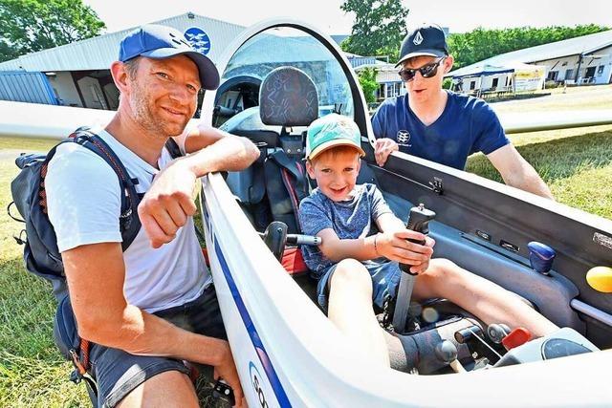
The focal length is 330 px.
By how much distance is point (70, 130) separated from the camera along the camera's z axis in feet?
12.8

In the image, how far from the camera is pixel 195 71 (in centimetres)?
129

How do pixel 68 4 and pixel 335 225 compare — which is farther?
pixel 68 4

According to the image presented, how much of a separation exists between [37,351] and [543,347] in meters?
2.40

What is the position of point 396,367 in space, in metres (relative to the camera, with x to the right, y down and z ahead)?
(0.29, 0.52, 1.06)

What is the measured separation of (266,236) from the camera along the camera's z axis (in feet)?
3.99

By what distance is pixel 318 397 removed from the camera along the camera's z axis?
0.51 meters

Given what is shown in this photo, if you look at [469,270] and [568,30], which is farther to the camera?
[568,30]

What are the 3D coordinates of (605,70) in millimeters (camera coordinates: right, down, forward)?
(30102, -13443, 33312)

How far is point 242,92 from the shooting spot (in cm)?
318

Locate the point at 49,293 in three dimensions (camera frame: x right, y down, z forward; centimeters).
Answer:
(-185, 65, 239)

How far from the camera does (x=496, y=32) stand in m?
49.8

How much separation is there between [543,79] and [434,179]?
39.5m

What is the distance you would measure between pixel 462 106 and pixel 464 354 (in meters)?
1.57

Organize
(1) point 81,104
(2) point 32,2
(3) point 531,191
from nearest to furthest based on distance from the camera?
(3) point 531,191, (1) point 81,104, (2) point 32,2

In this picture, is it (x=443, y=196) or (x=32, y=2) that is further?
(x=32, y=2)

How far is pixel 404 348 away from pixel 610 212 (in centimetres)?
299

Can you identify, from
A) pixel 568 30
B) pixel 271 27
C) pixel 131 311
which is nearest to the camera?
pixel 131 311

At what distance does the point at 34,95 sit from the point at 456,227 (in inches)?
902

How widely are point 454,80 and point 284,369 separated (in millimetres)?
35511

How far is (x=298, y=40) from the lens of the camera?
2.60 meters

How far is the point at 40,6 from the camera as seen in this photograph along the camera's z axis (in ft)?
117

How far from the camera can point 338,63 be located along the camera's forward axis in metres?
2.61
